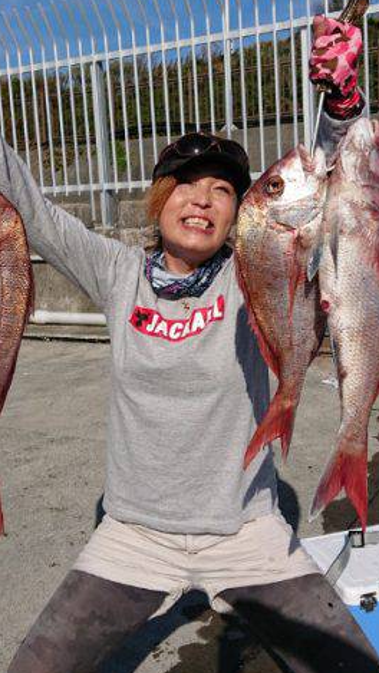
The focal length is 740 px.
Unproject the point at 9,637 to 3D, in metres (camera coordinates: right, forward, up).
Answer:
(-0.80, 3.38, -1.33)

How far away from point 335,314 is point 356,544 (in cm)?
144

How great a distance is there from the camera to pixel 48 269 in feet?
34.9

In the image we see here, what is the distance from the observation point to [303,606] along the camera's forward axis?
2.27 meters

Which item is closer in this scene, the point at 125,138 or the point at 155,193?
the point at 155,193

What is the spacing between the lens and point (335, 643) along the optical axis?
2.19 metres

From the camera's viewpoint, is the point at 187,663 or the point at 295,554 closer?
the point at 295,554

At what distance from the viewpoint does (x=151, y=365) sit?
7.91 ft

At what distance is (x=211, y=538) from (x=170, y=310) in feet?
2.43

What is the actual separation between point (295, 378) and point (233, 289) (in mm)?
584

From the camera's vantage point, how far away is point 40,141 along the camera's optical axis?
10.7 m

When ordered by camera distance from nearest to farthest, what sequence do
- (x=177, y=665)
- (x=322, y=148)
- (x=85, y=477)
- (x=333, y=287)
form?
(x=333, y=287), (x=322, y=148), (x=177, y=665), (x=85, y=477)

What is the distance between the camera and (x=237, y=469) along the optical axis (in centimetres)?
241

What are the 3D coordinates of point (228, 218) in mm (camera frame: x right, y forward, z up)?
(134, 2482, 402)

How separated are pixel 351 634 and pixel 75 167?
9.04 m

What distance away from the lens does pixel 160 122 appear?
32.9 feet

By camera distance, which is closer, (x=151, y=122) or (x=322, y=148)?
(x=322, y=148)

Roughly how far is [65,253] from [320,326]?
950 millimetres

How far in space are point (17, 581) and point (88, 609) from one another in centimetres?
170

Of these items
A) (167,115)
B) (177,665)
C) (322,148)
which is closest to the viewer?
(322,148)

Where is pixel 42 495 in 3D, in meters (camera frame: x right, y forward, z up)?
(-0.97, 4.96, -1.05)

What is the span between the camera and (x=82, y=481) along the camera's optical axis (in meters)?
5.19

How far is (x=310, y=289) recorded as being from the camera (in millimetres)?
1928
